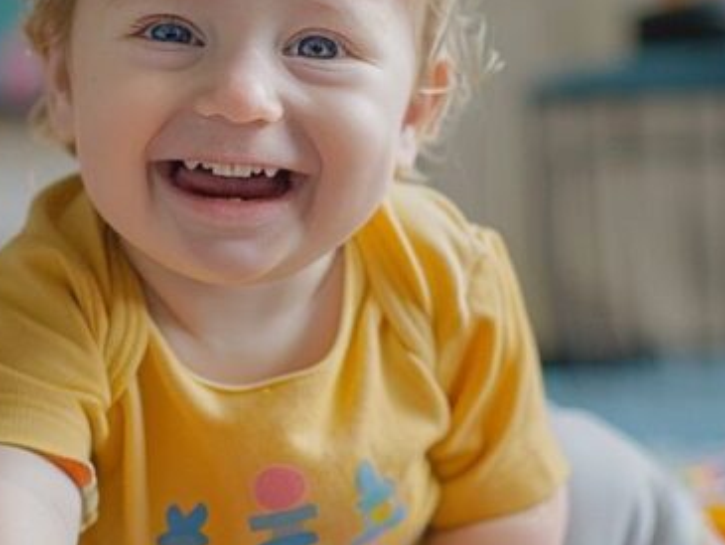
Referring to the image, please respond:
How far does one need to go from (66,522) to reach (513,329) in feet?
0.74

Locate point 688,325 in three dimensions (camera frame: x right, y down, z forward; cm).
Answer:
(49, 8, 296)

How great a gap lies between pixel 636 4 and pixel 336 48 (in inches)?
89.7

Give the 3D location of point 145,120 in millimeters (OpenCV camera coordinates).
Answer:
(-81, -57, 727)

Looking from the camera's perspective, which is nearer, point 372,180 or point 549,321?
point 372,180

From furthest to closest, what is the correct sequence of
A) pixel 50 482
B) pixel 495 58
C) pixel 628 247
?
pixel 628 247 > pixel 495 58 > pixel 50 482

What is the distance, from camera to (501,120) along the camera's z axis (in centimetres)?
307

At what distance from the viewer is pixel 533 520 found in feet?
2.82

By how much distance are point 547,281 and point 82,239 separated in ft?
7.22

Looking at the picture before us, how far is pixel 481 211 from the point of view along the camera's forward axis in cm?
309

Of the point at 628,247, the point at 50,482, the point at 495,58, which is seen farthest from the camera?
the point at 628,247

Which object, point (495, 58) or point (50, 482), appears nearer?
point (50, 482)

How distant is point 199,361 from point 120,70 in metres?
0.13

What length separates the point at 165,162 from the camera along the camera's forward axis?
2.45 feet

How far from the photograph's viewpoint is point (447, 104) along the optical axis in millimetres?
854

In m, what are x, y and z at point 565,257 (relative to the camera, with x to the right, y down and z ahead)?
(0.31, -0.02, 2.99)

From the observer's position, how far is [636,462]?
0.96 m

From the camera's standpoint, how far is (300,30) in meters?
0.74

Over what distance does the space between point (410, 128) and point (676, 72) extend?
1.59 metres

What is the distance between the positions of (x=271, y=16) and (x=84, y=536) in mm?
230

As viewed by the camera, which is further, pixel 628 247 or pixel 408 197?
pixel 628 247

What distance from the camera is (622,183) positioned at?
9.58 ft

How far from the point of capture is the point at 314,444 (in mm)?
791
